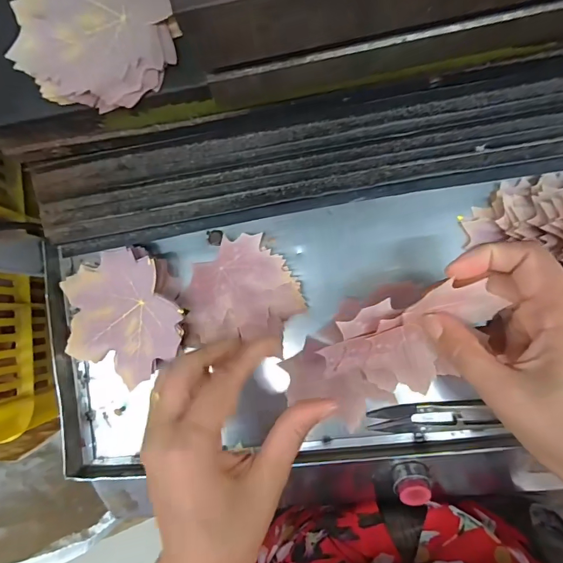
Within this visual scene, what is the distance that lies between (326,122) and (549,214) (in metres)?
0.160

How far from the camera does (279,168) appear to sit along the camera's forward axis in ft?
0.860

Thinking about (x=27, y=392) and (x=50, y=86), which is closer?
(x=50, y=86)

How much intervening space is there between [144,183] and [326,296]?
15.5 centimetres

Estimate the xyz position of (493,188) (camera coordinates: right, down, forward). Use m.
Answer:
(0.159, -0.070, 0.304)

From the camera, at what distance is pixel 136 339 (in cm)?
28.9

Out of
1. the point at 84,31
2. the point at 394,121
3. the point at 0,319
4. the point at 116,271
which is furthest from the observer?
the point at 0,319

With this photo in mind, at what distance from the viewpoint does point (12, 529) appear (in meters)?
0.522

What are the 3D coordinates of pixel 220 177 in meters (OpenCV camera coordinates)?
(-0.041, -0.069, 0.266)

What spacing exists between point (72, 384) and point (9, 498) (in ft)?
1.409

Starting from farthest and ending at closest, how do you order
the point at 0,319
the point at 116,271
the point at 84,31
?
the point at 0,319 → the point at 116,271 → the point at 84,31

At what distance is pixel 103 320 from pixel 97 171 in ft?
0.354

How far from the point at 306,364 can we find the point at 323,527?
13.3 centimetres

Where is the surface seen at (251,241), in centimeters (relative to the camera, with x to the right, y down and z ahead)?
(-2.3, -3.1, 30.3)

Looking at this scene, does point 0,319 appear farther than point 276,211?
Yes

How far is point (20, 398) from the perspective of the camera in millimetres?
386

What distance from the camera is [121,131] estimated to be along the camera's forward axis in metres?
0.241

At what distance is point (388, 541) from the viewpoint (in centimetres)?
29.4

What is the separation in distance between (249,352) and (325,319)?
9.6 cm

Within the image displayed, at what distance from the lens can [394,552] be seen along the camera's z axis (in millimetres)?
289

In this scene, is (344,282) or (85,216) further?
(344,282)

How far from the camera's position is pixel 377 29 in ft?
0.531

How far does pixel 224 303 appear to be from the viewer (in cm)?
30.8
